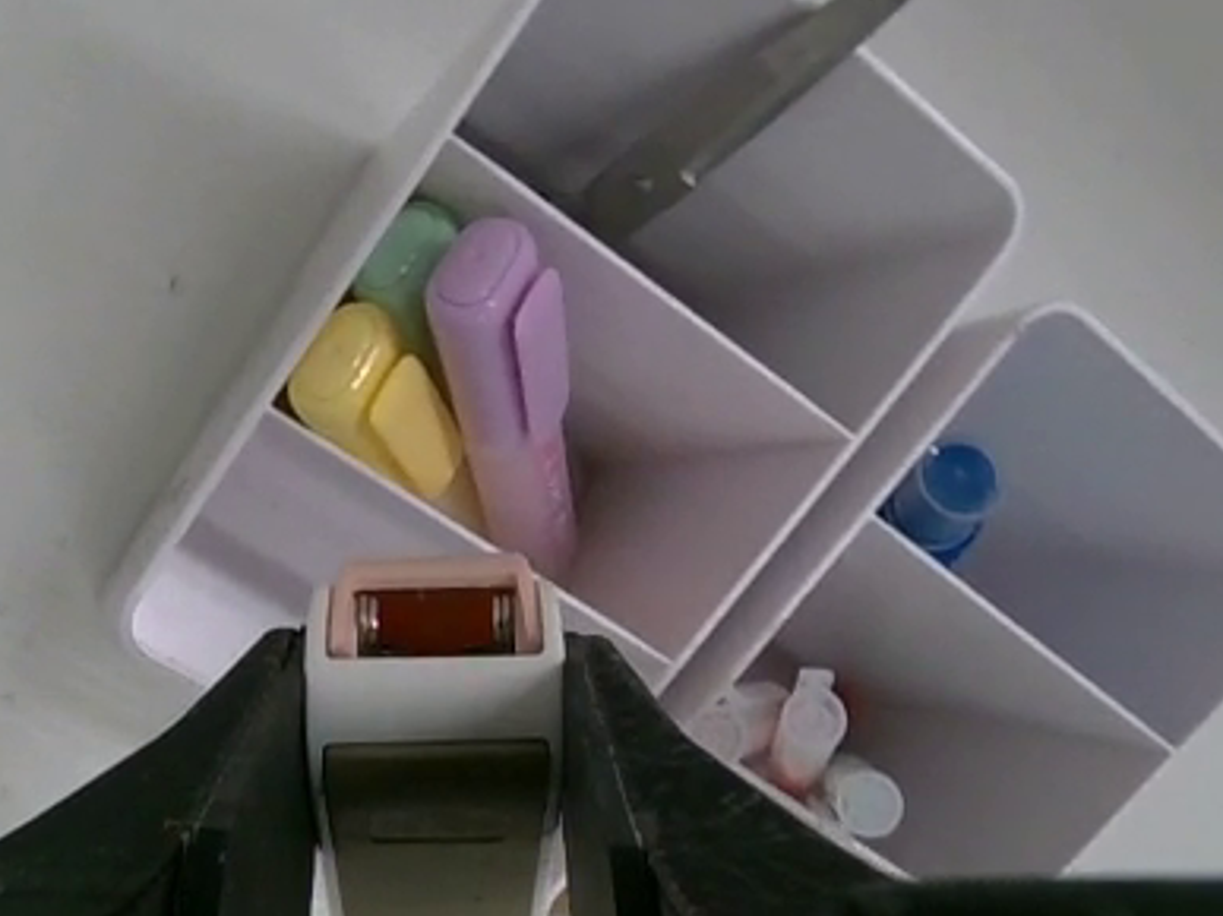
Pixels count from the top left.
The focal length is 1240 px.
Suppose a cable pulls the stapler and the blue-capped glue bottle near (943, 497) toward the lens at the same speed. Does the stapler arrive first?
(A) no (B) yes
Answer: (B)
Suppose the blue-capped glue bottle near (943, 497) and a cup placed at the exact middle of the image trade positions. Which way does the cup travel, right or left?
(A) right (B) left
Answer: (A)
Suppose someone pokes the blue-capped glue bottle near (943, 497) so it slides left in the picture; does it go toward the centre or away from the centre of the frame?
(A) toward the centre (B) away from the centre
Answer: (A)
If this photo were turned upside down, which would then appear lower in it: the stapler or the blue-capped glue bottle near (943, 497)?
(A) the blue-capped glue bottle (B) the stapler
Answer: (A)
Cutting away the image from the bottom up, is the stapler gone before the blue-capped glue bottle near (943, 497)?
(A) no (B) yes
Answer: (B)
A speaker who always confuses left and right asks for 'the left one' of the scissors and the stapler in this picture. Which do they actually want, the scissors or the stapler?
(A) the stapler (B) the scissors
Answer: (B)
